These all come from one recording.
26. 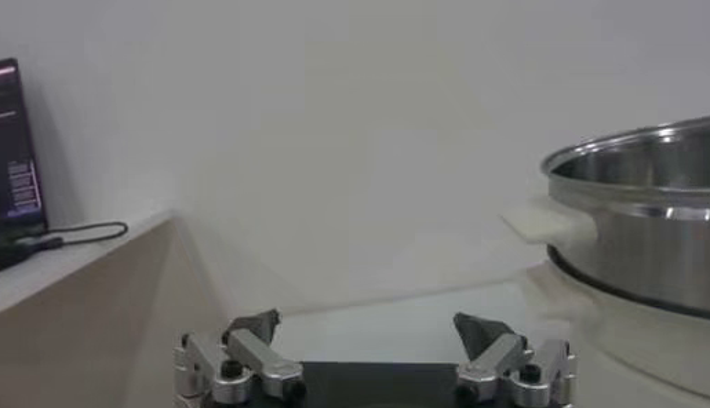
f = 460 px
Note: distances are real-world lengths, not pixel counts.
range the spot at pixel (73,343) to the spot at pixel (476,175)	72 centimetres
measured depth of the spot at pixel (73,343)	77 centimetres
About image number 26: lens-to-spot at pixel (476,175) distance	65 centimetres
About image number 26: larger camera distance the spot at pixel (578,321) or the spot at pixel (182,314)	the spot at pixel (182,314)
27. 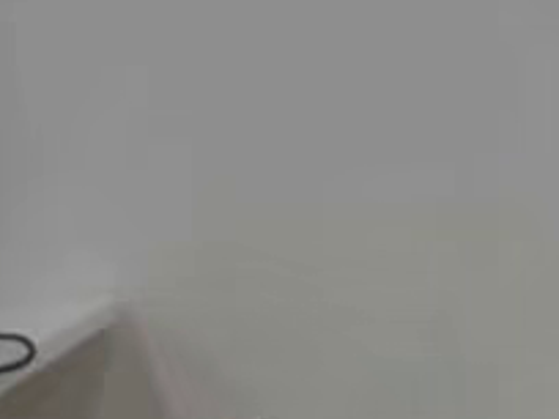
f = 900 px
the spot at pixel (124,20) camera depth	70 centimetres
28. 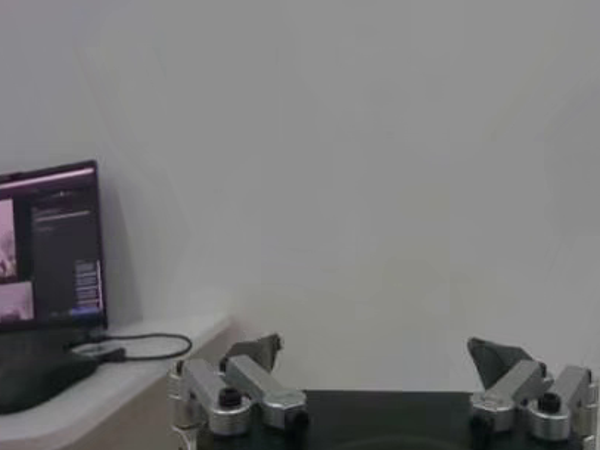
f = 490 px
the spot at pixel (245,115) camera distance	71 centimetres
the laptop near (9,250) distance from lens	79 centimetres
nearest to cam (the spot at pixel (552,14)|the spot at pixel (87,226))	the spot at pixel (552,14)
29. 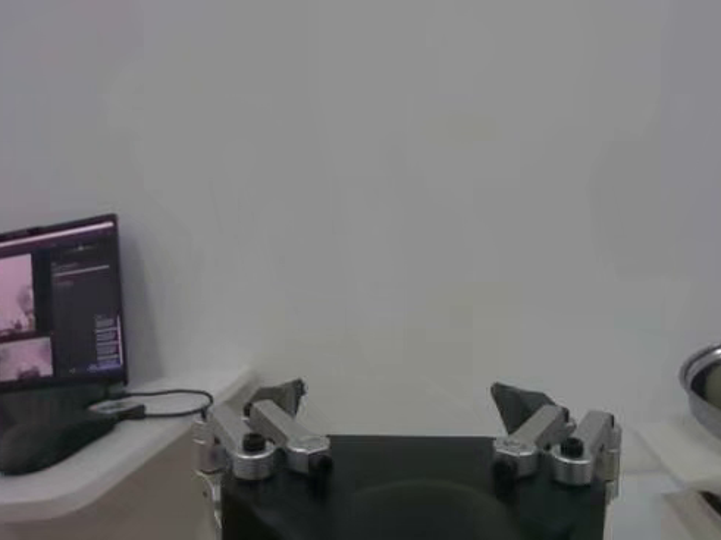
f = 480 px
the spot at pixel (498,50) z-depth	61 centimetres
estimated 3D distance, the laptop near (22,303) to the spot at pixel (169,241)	24 centimetres
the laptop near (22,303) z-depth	74 centimetres
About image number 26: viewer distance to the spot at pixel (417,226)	67 centimetres
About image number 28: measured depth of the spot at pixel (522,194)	60 centimetres
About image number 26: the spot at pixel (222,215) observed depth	69 centimetres
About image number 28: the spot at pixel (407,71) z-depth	63 centimetres
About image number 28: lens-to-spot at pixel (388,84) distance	64 centimetres
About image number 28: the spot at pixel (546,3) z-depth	57 centimetres
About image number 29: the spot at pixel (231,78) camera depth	69 centimetres
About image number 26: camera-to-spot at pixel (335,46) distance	63 centimetres
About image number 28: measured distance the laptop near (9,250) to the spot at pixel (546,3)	84 centimetres
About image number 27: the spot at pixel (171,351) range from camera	72 centimetres
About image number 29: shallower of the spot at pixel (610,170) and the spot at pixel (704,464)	the spot at pixel (704,464)
